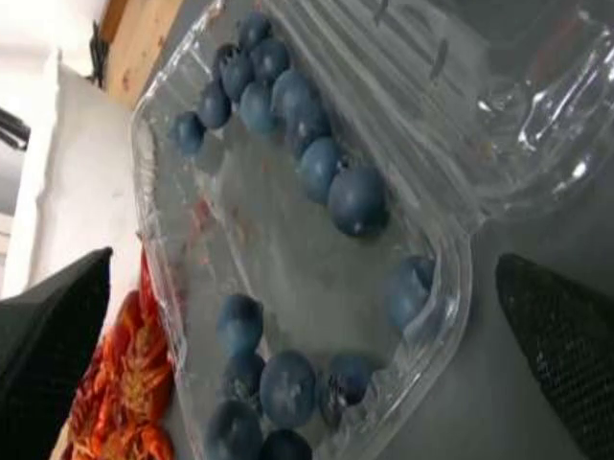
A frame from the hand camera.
Need to know the nearer one: the surface at (55, 130) or the surface at (284, 304).

The surface at (284, 304)

Work out how far the surface at (394, 149) is from the camera's viewpoint.

Approx. 168 millimetres

Given the surface at (522, 260) and the surface at (41, 353), return the one closer to the camera.

The surface at (41, 353)

I want to know how far the surface at (55, 130) is from the surface at (522, 260).

Approx. 324 millimetres

The surface at (327, 296) — depth?

Approx. 184 millimetres

